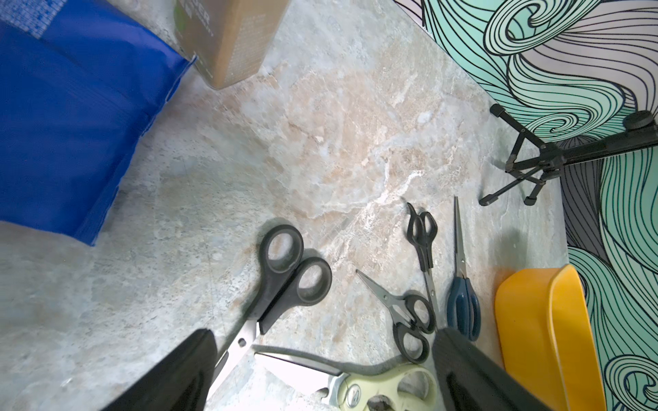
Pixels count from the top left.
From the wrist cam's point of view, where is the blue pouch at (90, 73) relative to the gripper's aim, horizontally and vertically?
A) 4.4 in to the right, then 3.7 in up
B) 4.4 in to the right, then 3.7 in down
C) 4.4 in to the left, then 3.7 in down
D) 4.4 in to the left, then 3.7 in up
D
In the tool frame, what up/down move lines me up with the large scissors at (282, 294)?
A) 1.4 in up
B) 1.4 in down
B
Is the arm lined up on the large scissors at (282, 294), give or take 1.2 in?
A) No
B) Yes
A
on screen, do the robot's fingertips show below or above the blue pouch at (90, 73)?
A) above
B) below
B
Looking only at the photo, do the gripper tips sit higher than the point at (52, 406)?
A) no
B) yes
B
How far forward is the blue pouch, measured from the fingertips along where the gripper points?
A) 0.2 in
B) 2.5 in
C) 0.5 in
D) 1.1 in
B
